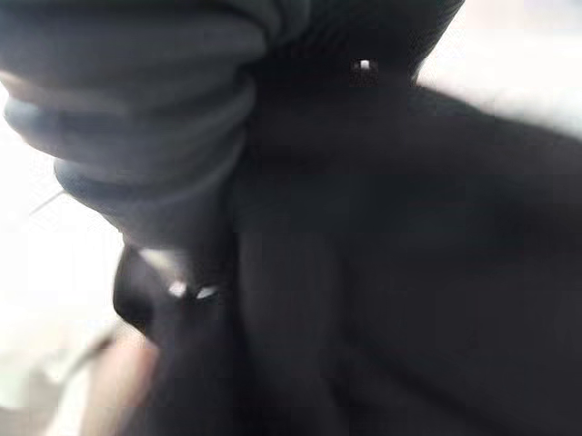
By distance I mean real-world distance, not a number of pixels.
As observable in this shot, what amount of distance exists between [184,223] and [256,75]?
1.64 inches

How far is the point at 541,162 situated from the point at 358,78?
5.4cm

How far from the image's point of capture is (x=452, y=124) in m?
0.07

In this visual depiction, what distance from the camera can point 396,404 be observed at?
7.5 cm

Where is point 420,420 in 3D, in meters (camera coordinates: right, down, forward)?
(0.037, 0.049, 0.075)

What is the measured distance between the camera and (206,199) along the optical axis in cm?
6.5

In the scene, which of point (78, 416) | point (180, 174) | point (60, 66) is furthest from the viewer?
point (78, 416)

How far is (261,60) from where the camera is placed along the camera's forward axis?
0.242 feet

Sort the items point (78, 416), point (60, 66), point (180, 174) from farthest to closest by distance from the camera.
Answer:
1. point (78, 416)
2. point (180, 174)
3. point (60, 66)

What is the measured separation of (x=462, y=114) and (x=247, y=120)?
0.181 ft

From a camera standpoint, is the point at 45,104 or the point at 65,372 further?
the point at 65,372

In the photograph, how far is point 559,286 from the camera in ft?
0.23

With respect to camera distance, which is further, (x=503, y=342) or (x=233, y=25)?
(x=503, y=342)

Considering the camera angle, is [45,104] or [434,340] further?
[434,340]

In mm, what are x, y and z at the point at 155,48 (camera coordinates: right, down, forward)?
(-16, -25, 39)

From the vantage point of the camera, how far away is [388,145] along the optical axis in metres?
0.07

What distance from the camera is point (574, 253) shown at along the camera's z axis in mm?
73

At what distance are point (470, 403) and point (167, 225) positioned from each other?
8.7cm

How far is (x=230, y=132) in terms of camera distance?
0.06 meters

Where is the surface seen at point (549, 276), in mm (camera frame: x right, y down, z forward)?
(68, 11, 71)

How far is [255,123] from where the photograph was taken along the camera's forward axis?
0.239 ft

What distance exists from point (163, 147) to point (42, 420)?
1.274 feet
